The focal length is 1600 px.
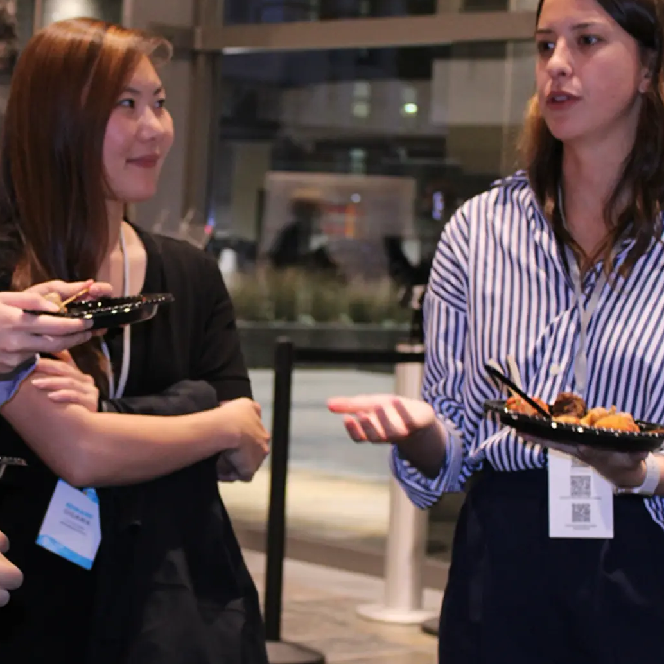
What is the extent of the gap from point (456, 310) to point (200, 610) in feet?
2.08

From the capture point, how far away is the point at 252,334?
7.74 m

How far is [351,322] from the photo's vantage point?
7.34 meters

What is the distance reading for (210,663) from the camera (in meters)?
2.53

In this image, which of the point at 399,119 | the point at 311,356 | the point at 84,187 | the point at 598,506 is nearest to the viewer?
the point at 598,506

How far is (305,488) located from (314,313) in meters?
0.86

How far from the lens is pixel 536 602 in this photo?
2237 millimetres

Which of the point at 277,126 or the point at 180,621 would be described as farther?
the point at 277,126

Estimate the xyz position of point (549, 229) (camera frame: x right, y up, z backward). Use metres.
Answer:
(0.33, 0.15, -2.41)

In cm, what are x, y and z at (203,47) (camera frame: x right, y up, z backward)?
(-62, 137, -767)

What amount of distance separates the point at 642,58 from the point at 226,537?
103 centimetres

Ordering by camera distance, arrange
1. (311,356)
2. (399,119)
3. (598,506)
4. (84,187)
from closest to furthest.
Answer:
1. (598,506)
2. (84,187)
3. (311,356)
4. (399,119)

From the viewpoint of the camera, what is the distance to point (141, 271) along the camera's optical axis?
279 centimetres

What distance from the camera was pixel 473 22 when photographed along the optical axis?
6.63 metres

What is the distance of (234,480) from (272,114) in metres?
4.96

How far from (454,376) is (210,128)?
17.9ft

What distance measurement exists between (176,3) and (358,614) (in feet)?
10.1

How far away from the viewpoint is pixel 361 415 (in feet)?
7.45

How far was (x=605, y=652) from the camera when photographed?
220 centimetres

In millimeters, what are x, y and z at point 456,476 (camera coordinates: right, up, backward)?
(191, -221, -2444)

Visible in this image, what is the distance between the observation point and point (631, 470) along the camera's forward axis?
215cm

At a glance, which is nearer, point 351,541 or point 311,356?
point 311,356
